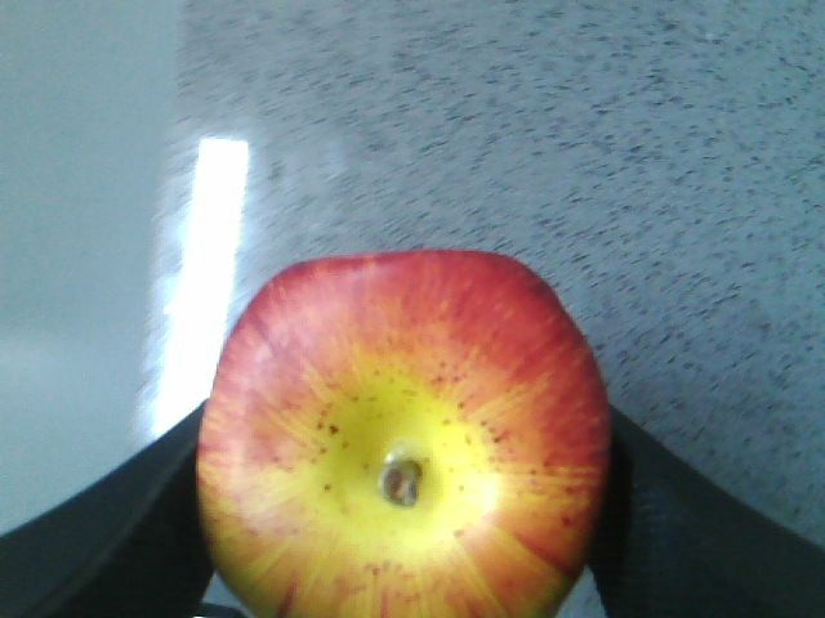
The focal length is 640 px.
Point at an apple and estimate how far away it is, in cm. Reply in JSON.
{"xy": [405, 443], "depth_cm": 8.8}
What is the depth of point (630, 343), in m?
0.251
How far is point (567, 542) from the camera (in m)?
0.086
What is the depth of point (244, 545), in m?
0.086
